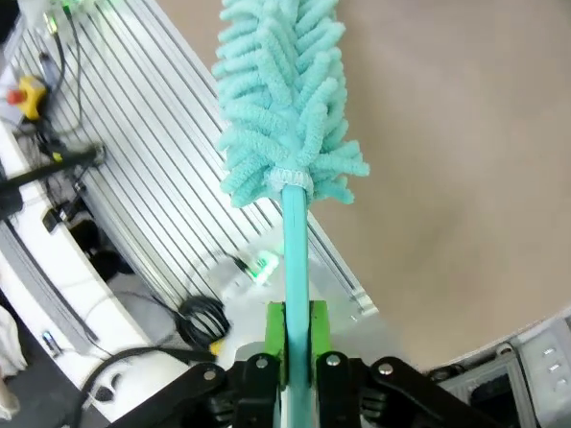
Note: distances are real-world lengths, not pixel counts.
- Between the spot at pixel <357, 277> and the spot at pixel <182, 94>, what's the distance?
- 42.3 cm.
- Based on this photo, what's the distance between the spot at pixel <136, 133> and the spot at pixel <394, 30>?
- 50.8 cm.
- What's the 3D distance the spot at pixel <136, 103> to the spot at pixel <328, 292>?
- 50.3 cm.
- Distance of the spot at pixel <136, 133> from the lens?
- 62.4 cm.
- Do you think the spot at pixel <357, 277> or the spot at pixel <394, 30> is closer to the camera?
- The spot at pixel <394, 30>.
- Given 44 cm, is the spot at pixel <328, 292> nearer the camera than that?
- No.
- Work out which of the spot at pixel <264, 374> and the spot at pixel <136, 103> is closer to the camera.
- The spot at pixel <264, 374>.
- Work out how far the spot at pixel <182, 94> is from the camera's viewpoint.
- 57.0 cm.
